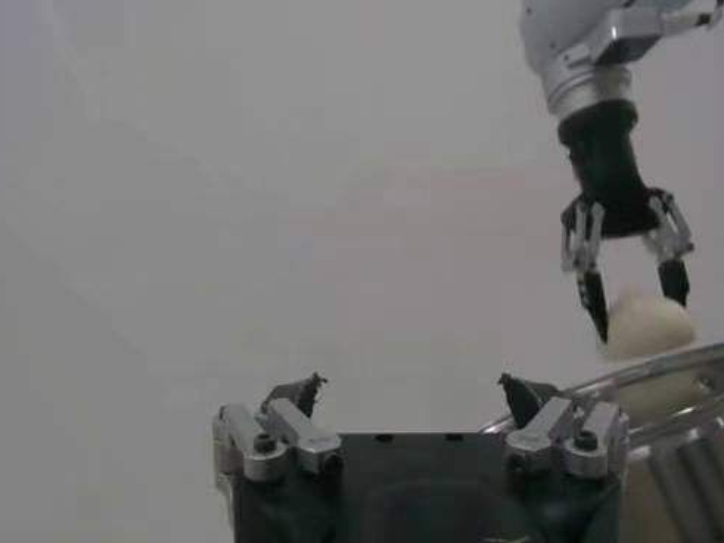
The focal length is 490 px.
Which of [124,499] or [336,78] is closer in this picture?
[124,499]

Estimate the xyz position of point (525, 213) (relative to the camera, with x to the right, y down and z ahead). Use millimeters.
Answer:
(284, -101, 827)

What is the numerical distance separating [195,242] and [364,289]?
0.260 metres

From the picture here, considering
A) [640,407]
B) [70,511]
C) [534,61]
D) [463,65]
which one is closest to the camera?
[534,61]

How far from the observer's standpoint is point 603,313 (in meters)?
0.374

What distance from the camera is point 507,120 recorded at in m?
0.860

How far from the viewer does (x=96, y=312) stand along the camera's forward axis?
0.682 m

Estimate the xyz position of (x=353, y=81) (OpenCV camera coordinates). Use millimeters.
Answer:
(-14, -321, 823)

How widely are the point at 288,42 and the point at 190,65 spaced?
0.163 m

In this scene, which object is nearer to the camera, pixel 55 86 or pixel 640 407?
pixel 640 407

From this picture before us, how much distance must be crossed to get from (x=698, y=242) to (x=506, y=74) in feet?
1.623

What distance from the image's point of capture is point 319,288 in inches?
29.12

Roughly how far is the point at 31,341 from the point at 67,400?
0.092 metres

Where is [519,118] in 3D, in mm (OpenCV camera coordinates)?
(287, -276, 865)

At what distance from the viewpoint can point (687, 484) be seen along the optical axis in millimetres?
275

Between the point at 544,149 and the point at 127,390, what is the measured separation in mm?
776

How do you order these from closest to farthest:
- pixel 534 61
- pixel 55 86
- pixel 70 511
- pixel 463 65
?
1. pixel 534 61
2. pixel 70 511
3. pixel 55 86
4. pixel 463 65

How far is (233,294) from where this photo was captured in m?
0.716

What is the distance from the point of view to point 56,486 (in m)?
0.632

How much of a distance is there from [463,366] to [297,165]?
40.9cm

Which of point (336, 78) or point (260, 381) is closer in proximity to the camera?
point (260, 381)

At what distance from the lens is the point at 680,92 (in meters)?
0.982

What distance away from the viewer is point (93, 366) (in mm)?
667
